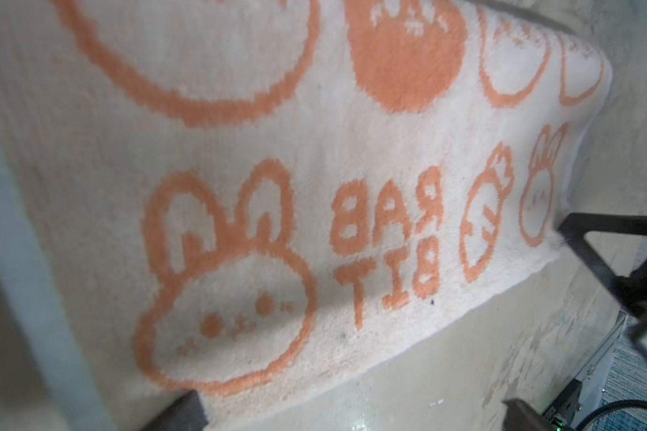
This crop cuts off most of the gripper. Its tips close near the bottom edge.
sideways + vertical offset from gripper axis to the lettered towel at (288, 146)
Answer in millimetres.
Left 16 mm, up 70 mm.
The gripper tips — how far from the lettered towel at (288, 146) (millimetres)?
76 mm.
